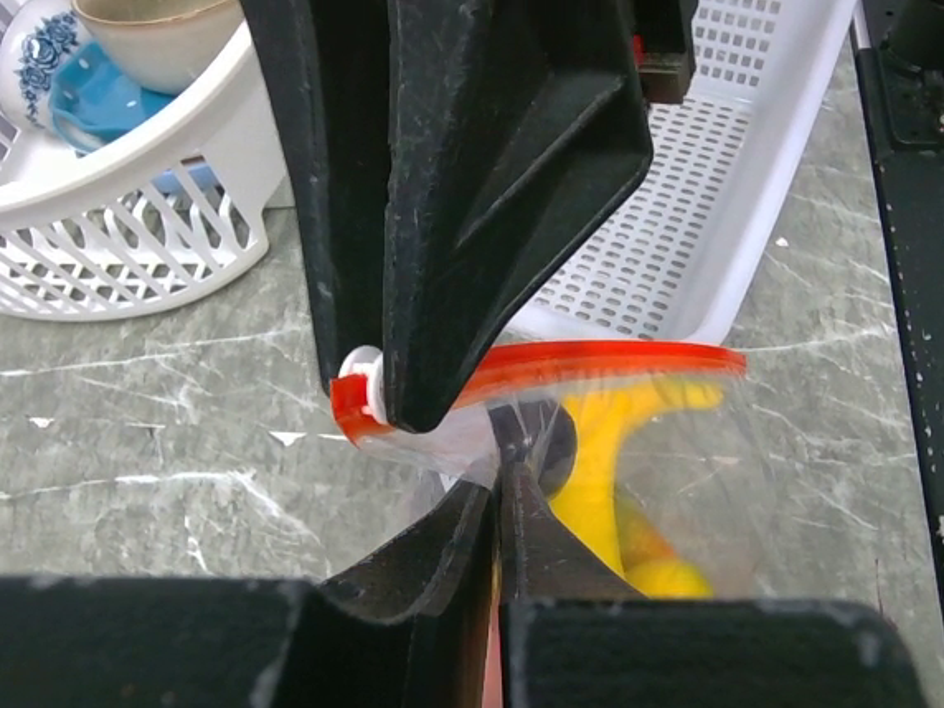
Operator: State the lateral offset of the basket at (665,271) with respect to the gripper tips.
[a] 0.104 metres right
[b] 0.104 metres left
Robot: [a]
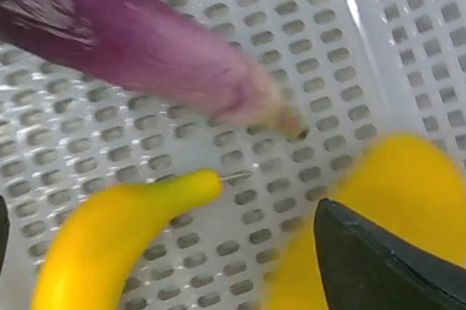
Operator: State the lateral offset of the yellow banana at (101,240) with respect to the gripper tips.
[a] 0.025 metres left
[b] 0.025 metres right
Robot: [a]
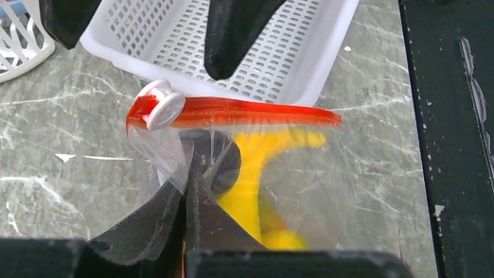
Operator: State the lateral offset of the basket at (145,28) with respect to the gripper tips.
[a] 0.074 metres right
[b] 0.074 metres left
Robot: [b]
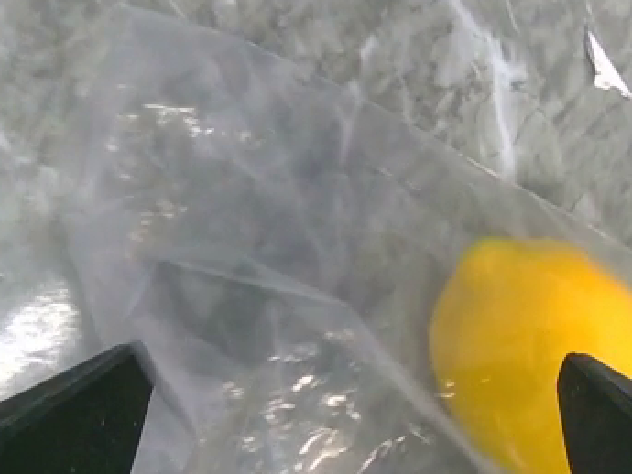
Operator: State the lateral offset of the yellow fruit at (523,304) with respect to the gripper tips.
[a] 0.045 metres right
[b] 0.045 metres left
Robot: [a]
